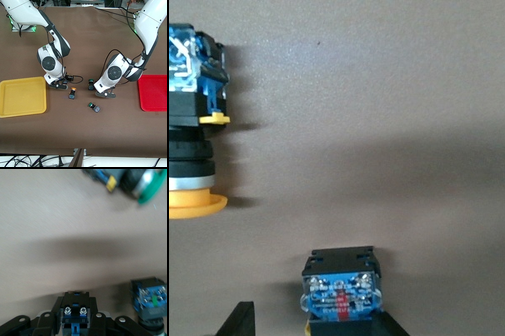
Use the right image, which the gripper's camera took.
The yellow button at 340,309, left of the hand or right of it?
Right.

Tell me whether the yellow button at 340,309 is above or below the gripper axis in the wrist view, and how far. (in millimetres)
Up by 15 millimetres.

